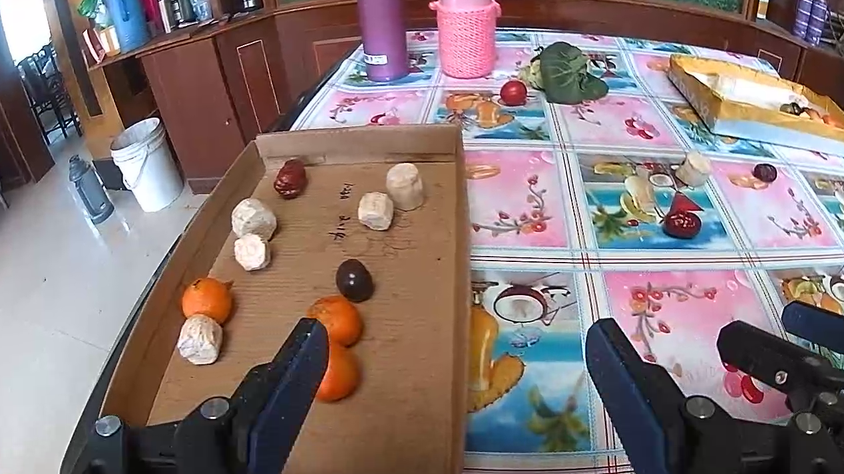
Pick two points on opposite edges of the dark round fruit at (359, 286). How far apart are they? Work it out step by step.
Physical size ≈ 2.9 cm
Opposite edges: (339, 266), (371, 298)
Size in pixels = sqrt((371 - 339)^2 + (298 - 266)^2) = 45 px
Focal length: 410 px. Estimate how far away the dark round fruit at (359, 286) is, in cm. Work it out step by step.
Distance = focal length * physical size / size in pixels = 410 * 2.9 / 45 = 26.4 cm
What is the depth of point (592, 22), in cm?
124.5
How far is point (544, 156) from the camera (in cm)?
38.2
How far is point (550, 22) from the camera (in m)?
1.265
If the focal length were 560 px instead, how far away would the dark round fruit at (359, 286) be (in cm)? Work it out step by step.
Distance = focal length * physical size / size in pixels = 560 * 2.9 / 45 = 36.1 cm
